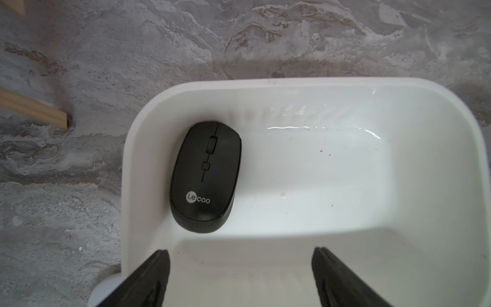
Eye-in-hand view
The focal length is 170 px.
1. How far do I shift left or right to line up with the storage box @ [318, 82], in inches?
2.1 inches right or so.
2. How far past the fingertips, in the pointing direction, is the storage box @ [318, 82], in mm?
That'd be 64 millimetres.
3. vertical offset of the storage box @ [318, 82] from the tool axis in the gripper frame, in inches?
You'd move 3.0 inches up.
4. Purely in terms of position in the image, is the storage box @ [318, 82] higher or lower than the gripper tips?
The storage box @ [318, 82] is higher in the image.
